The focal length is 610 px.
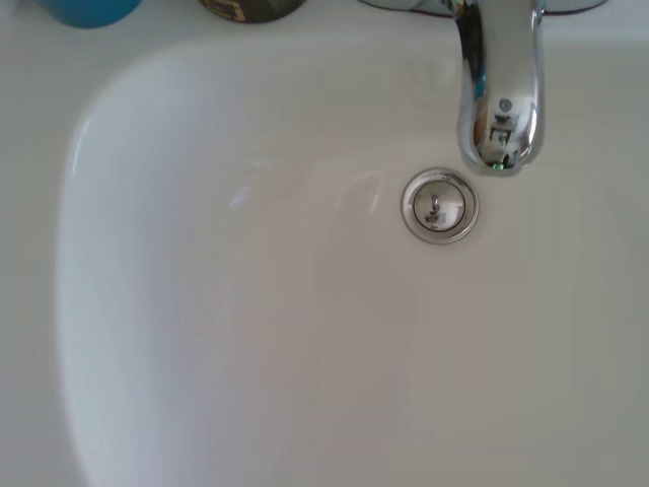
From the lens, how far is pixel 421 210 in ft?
1.351

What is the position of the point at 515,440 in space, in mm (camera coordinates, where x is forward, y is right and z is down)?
(391, 116, 124)

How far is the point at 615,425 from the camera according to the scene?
0.391 meters

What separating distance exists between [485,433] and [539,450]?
35 millimetres

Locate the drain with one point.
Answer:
(439, 205)

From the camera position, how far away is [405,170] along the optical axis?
0.416 metres

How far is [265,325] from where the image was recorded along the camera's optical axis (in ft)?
1.346

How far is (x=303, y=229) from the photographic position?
16.37 inches

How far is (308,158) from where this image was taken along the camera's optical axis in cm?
42.3

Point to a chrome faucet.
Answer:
(497,91)

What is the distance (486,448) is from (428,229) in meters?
0.146

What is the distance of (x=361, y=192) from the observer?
0.416 meters

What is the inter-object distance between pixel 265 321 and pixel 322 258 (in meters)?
0.058

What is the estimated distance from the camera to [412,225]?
0.412 m

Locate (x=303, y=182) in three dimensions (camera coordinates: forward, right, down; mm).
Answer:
(423, -20, -45)
